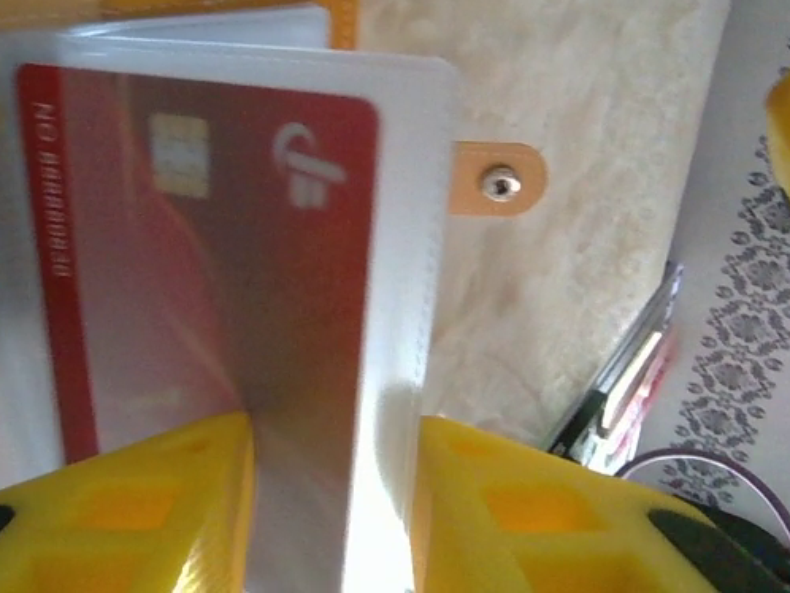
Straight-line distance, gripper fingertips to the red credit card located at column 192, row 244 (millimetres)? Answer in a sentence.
The separation between the fingertips and the red credit card located at column 192, row 244 measures 37mm.
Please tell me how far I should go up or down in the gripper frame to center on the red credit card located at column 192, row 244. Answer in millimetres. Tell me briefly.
Shift 31mm up.
